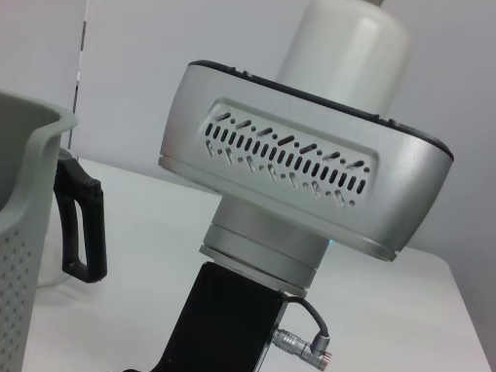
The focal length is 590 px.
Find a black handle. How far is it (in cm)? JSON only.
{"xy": [74, 187], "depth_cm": 50.1}
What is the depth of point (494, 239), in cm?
85.8
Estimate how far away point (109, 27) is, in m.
0.886
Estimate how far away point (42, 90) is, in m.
0.905
